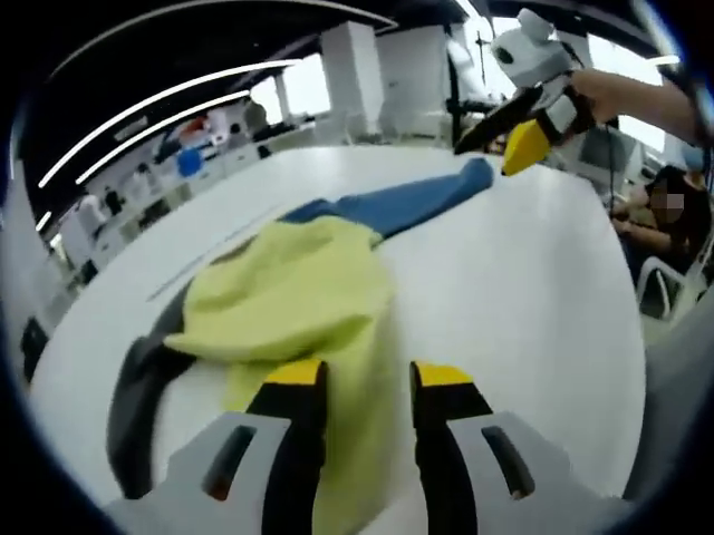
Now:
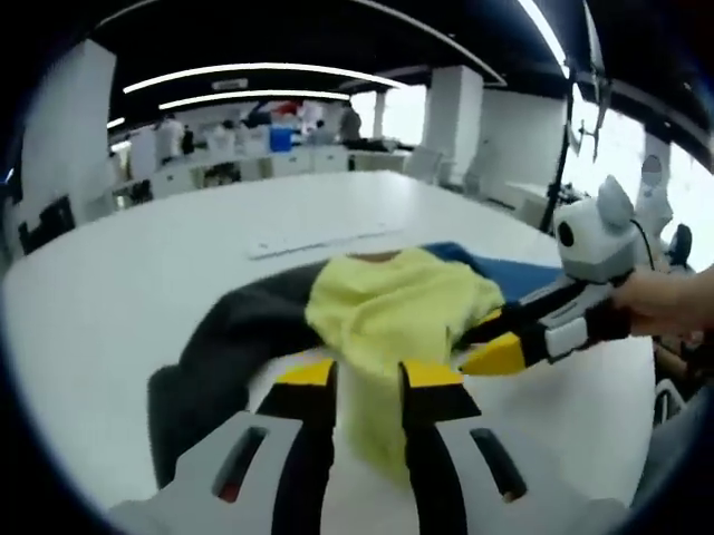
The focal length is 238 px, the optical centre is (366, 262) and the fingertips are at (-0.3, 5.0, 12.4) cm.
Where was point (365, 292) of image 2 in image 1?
[222, 295]
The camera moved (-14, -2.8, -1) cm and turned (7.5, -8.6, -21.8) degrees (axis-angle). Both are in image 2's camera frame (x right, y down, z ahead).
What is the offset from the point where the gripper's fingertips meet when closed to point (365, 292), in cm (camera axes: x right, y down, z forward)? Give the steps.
In image 1: (222, 295)
Lens distortion: too large to triangulate
Estimated depth ≈ 24.5 cm
Right of the camera = (x - centre x) · depth / focal length = (365 - 366) · 24.5 / 238 = -0.1 cm
Down from the camera = (y - centre y) · depth / focal length = (292 - 262) · 24.5 / 238 = 3.1 cm
From the fingertips = (right, down, depth) - fingertips = (-0.1, 3.1, 24.5) - (-0.3, 5.0, 12.4) = (0.2, -1.9, 12.1) cm
Between the fingers? no
